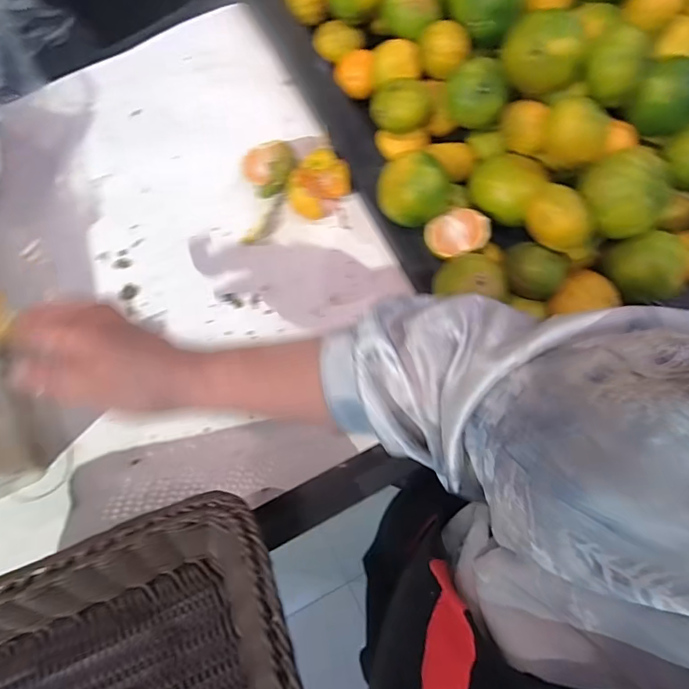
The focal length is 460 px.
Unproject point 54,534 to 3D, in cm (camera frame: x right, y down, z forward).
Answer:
(-30.4, 19.5, 50.0)

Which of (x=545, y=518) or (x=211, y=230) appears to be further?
(x=211, y=230)

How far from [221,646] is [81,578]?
124mm

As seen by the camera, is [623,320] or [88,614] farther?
[88,614]

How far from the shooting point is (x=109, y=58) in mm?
599

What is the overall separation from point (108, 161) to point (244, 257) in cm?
23.1

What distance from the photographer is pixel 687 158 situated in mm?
438

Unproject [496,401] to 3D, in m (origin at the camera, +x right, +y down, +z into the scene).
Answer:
(0.081, 0.029, 0.251)

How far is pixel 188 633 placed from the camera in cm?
39.4

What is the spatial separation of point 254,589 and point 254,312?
0.27m

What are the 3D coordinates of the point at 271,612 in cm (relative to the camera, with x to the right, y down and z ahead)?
(-5.2, 18.9, 34.5)

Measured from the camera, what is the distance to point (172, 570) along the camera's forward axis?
0.40 meters

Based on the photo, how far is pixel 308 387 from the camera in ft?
1.01

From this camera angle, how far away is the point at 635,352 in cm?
18.7

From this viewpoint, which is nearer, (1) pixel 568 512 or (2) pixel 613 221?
(1) pixel 568 512

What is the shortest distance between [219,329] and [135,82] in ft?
1.20

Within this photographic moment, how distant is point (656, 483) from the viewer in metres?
0.13

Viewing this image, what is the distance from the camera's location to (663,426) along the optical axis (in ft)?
0.44

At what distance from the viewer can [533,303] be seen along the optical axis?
45.5cm

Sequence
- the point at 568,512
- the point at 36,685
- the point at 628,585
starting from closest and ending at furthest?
the point at 628,585 < the point at 568,512 < the point at 36,685

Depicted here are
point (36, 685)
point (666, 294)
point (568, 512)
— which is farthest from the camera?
point (666, 294)

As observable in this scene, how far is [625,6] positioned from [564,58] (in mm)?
152

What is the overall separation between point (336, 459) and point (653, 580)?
35.9 centimetres
